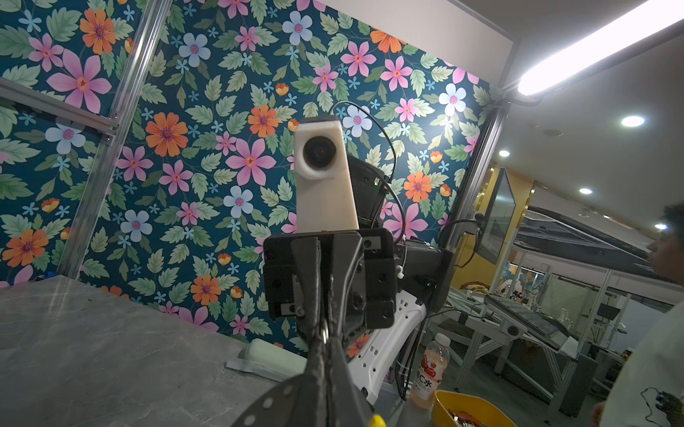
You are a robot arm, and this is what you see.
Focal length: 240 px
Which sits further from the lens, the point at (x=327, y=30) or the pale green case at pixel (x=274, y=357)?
The point at (x=327, y=30)

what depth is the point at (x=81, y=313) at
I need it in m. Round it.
Around 0.54 metres

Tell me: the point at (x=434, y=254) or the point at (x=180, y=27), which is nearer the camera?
The point at (x=434, y=254)

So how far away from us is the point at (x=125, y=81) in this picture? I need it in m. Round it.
Around 0.65 metres

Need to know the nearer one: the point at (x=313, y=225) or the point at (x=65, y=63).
The point at (x=313, y=225)

